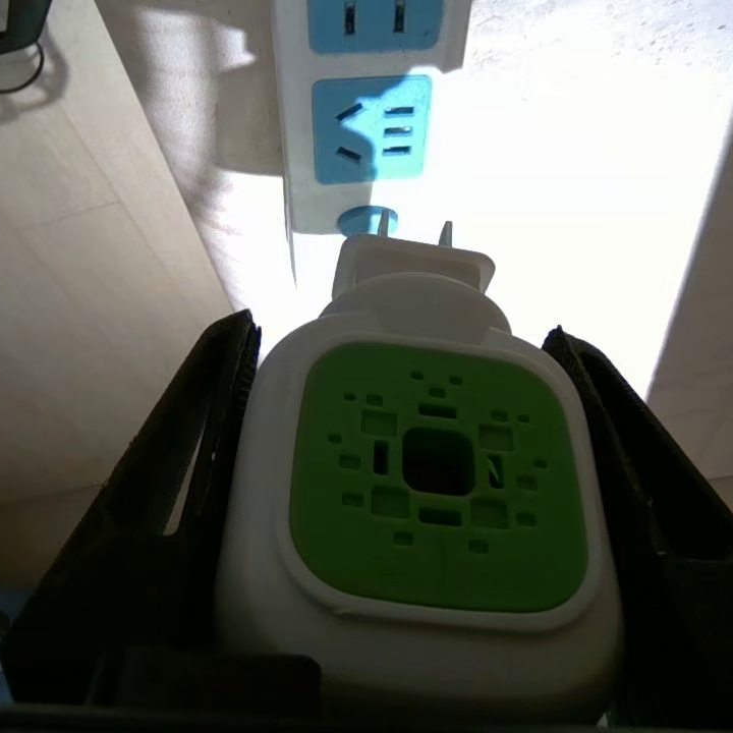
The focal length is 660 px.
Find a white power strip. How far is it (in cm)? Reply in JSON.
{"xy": [322, 202], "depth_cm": 25.5}
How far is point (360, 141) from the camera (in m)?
0.238
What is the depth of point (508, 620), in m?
0.074
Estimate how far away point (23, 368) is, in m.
1.520
